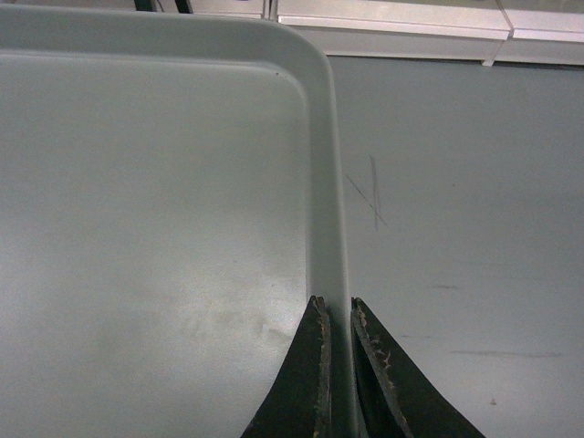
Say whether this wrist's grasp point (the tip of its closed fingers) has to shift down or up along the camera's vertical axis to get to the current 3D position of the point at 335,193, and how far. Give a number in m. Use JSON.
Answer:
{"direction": "up", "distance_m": 0.033}

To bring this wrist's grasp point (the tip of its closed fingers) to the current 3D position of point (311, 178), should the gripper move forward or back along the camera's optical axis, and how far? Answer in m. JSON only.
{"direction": "forward", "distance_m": 0.029}

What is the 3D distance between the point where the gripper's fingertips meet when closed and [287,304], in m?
0.01

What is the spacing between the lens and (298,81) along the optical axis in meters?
0.15

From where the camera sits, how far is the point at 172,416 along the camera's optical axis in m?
0.09

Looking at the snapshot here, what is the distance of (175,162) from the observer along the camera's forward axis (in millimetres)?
132

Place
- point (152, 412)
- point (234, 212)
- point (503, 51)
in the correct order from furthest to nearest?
1. point (503, 51)
2. point (234, 212)
3. point (152, 412)

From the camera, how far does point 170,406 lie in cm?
9.3

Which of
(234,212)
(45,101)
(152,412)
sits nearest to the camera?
(152,412)

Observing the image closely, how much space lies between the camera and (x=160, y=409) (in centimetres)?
9.2

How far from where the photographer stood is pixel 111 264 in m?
0.11

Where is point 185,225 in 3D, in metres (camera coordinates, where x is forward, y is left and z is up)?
(0.119, 0.037, 0.000)

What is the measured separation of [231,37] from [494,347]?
940 millimetres

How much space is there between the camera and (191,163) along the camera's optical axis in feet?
0.43

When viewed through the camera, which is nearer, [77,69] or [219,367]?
[219,367]

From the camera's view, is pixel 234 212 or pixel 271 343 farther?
pixel 234 212

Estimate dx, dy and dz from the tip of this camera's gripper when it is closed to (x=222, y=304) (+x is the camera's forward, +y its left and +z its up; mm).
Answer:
(5, 31, 0)

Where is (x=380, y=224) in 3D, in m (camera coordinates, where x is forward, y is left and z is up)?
(1.073, -0.237, 0.004)

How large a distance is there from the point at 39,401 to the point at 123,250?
0.04 m

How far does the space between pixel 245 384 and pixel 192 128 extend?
95 millimetres

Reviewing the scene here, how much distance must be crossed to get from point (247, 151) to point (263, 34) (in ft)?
0.17

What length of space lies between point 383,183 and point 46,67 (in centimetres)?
106.4

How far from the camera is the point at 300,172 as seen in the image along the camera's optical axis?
13.3cm

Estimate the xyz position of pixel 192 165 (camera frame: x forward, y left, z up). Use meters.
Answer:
(0.132, 0.038, 0.022)

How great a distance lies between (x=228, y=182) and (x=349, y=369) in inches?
2.98

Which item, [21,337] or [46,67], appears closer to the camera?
[21,337]

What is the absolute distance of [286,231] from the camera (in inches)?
4.69
